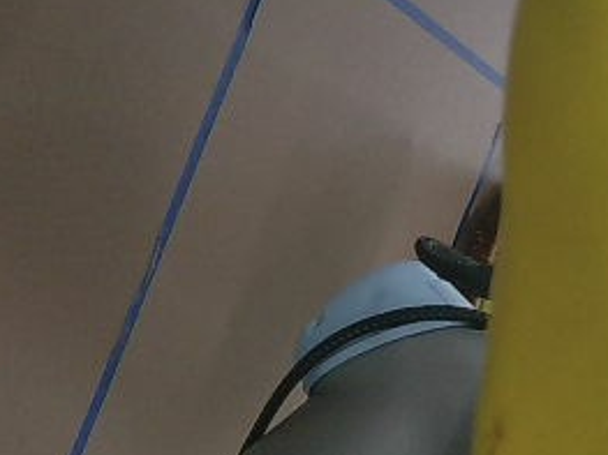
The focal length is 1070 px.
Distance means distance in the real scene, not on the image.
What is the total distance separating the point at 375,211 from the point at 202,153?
226 millimetres

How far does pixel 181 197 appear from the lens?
26.51 inches

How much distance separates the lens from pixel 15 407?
62.5 cm

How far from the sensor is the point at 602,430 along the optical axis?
0.348ft

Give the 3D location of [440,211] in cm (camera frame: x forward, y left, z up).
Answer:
(95.2, -12.1, 1.5)

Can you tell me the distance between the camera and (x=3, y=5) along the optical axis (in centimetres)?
52.8

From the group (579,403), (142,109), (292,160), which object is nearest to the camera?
(579,403)

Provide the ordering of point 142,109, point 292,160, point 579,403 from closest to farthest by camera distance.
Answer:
point 579,403
point 142,109
point 292,160

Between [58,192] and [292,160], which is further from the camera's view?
[292,160]

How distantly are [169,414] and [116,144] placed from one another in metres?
0.215

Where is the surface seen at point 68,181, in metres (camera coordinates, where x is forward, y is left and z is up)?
(0.597, 0.124, 0.024)

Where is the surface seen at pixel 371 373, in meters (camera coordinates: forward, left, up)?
(0.438, -0.027, -0.060)

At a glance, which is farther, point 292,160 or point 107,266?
point 292,160

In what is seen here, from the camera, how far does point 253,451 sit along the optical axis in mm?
441

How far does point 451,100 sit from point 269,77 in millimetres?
244

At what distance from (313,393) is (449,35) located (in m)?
0.472

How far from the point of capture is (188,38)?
0.630 metres

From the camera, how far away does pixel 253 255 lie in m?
0.753

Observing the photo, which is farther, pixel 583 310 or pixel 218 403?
pixel 218 403

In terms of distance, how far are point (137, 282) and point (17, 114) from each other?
0.150 meters

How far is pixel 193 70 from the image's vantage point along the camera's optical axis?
2.109ft

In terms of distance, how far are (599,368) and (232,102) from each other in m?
0.583

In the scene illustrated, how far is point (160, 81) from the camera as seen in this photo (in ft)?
2.047
